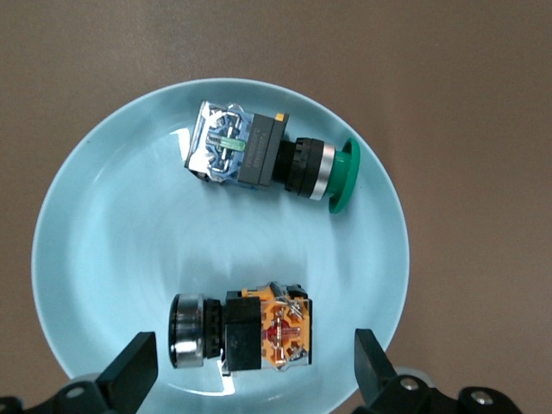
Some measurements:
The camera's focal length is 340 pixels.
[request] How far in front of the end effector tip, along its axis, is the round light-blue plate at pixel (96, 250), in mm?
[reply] 13 millimetres forward.
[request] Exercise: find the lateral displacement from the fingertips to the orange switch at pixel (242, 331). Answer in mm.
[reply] Probably 6 millimetres to the left.
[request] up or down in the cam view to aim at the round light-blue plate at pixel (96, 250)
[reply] Should be up.
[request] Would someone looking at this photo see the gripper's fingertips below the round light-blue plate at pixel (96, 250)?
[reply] Yes.
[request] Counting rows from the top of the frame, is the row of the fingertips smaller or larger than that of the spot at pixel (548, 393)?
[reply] The row number is smaller for the fingertips.
